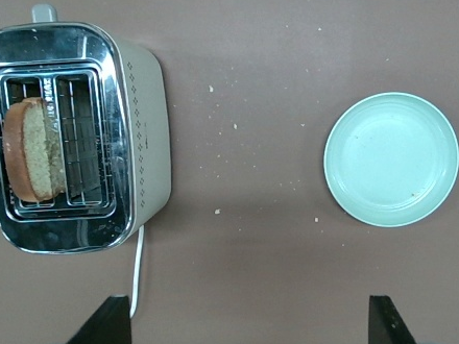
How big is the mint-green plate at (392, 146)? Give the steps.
Real size: about 19.7 cm
Edge pixels: (323, 159), (458, 159)
Size in the image = 458 - 323 = 135 px
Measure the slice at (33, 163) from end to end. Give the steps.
Real size: about 10.2 cm
Edge pixels: (25, 99), (39, 201)
Size in the image = sqrt((39 - 25)^2 + (201 - 99)^2) = 103 px
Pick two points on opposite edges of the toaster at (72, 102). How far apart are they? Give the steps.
Real size: about 24.2 cm
Edge pixels: (62, 22), (92, 250)
Size in the image = sqrt((92 - 62)^2 + (250 - 22)^2) = 230 px
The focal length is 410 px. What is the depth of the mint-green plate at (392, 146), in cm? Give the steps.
Depth = focal length * real size / size in the image = 410 * 19.7 / 135 = 59.8 cm
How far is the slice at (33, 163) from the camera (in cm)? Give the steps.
Depth = focal length * real size / size in the image = 410 * 10.2 / 103 = 40.6 cm
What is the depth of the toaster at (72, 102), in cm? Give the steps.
Depth = focal length * real size / size in the image = 410 * 24.2 / 230 = 43.1 cm
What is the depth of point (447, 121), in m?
0.58
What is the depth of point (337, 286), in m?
0.63
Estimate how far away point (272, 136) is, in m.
0.60
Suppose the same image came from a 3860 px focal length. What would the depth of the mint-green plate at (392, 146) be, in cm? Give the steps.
Depth = focal length * real size / size in the image = 3860 * 19.7 / 135 = 563.3 cm
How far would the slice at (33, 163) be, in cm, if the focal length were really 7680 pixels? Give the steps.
Depth = focal length * real size / size in the image = 7680 * 10.2 / 103 = 760.5 cm
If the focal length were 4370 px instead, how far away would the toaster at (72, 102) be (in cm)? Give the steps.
Depth = focal length * real size / size in the image = 4370 * 24.2 / 230 = 459.8 cm
